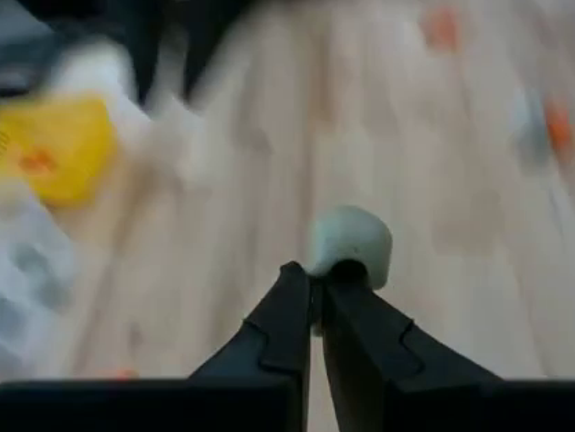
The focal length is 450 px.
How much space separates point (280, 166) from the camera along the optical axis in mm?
399

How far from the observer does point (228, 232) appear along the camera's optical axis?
36.5cm

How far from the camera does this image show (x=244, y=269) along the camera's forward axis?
337 millimetres

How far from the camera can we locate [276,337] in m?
0.070

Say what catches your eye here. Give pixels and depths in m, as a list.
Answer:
- pale grey-tan round trinket (352,244): 0.103 m

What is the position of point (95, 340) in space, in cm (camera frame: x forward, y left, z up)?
(33.1, 14.4, -9.3)

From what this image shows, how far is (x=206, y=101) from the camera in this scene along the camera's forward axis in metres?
0.496

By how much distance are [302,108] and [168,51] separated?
0.264 meters

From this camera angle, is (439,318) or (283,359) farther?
(439,318)

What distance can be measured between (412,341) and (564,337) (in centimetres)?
23.1

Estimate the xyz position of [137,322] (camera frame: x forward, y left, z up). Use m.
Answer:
(0.331, 0.112, -0.079)

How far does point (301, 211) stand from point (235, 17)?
19.3cm

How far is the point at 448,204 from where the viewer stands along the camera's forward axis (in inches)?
12.87

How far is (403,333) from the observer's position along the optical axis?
0.238ft

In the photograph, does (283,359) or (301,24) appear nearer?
(283,359)

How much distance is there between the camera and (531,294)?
271mm

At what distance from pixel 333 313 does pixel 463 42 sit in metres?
0.438

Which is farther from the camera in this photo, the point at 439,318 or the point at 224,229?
the point at 224,229
